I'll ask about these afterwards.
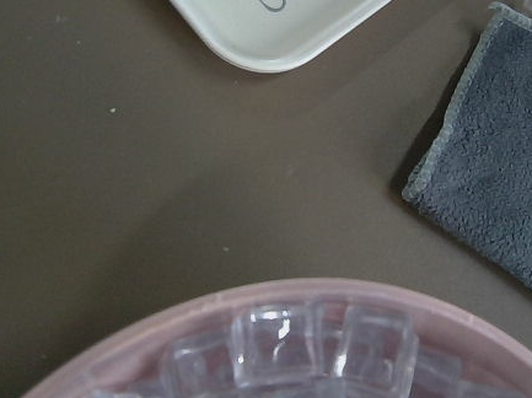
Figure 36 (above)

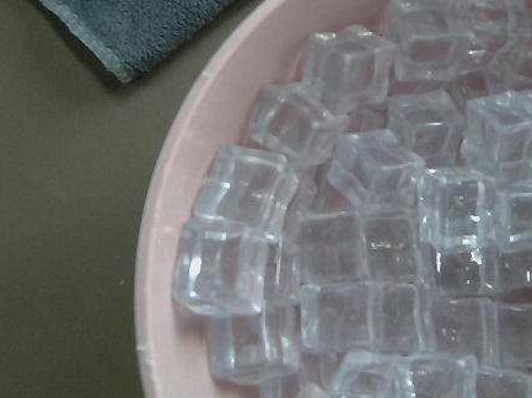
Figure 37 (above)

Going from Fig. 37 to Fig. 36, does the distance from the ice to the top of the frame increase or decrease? Increase.
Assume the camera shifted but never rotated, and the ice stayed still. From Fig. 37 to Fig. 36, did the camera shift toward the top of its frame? Yes.
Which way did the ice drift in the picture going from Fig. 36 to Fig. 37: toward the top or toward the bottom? Toward the top.
